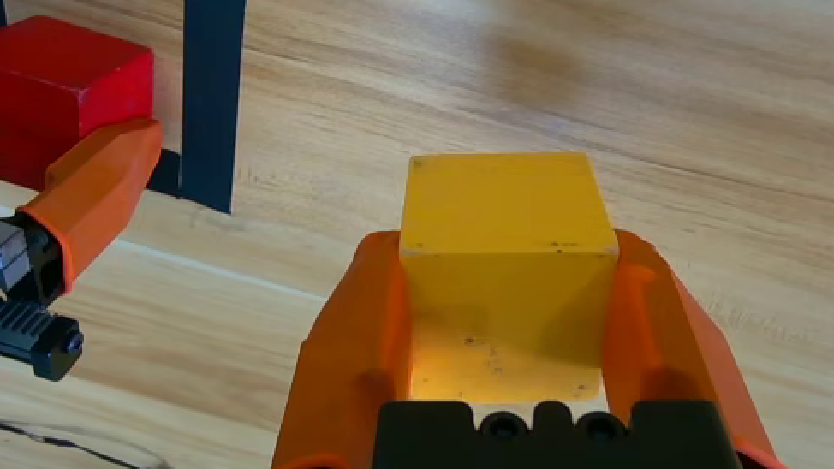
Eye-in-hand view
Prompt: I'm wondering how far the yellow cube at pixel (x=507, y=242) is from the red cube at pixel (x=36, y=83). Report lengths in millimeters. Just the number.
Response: 149

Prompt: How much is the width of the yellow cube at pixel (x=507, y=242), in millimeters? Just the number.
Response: 39

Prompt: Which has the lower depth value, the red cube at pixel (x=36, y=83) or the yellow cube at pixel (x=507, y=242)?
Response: yellow cube

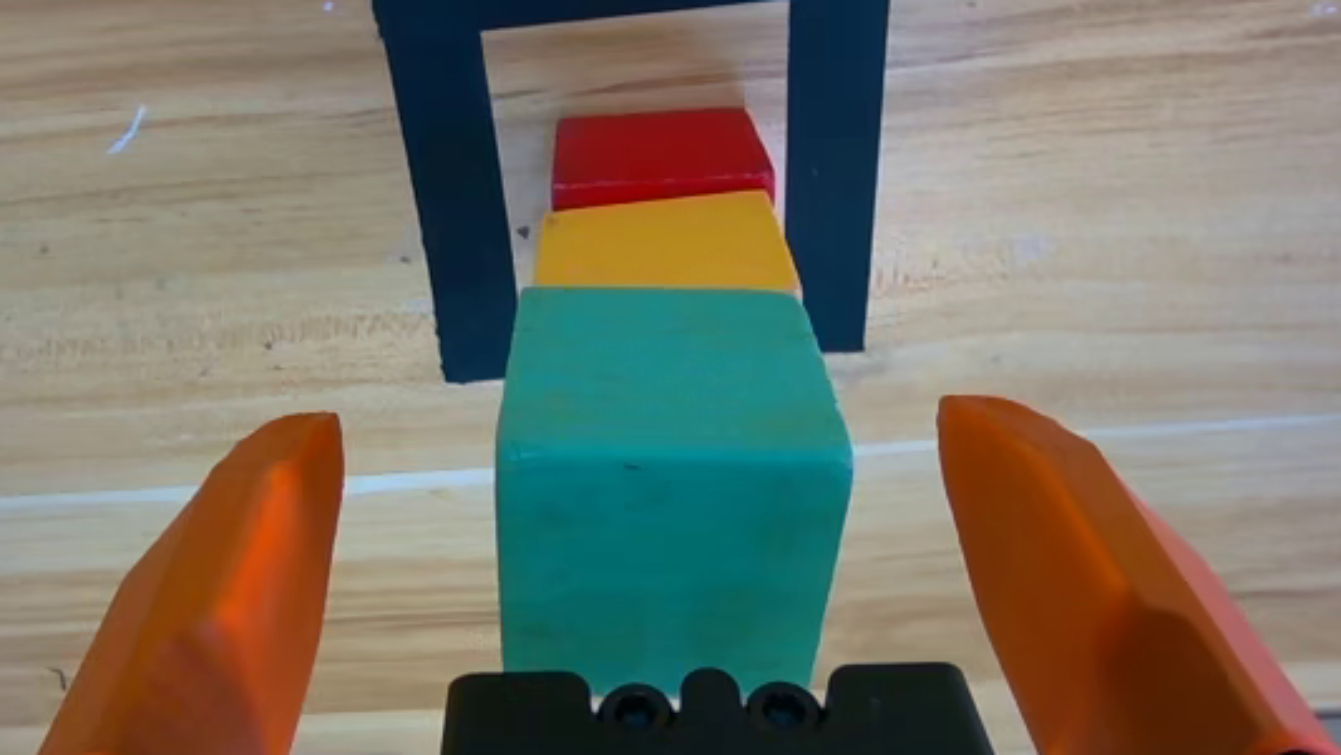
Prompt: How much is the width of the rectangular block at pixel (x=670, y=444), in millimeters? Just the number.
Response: 40

